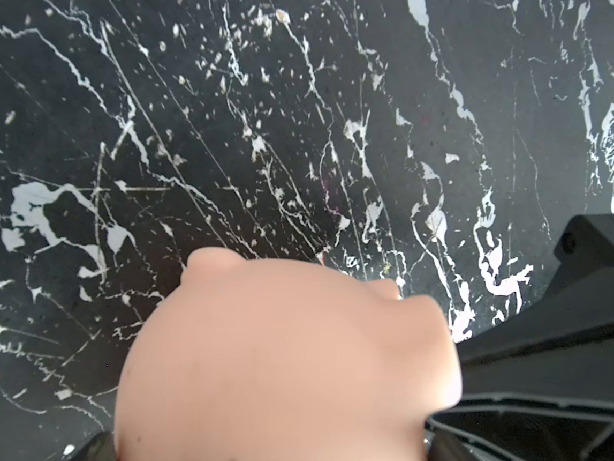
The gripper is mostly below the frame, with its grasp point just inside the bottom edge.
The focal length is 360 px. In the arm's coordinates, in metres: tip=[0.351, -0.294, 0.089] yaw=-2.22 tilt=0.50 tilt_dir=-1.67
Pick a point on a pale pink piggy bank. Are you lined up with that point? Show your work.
Pale pink piggy bank: pixel (288, 372)
Where the gripper would land: (275, 453)
Gap right in the picture ≈ -0.001 m
Gap up in the picture ≈ 0.026 m
Picture right, in the arm's axes = (cos(yaw), sin(yaw)) = (cos(-2.22), sin(-2.22)) = (-0.605, -0.797)
Picture up, in the arm's axes = (-sin(yaw), cos(yaw)) = (0.797, -0.605)
Move = gap right × picture right + gap up × picture up = -0.001 × (-0.605, -0.797) + 0.026 × (0.797, -0.605) = (0.021, -0.015) m
Target = tip + move = (0.351, -0.294) + (0.021, -0.015) = (0.372, -0.309) m
Distance to move = √(0.021² + (-0.015)²) = 0.026 m
Lined up (within 0.02 m)? 0.026 ≥ 0.02, so no
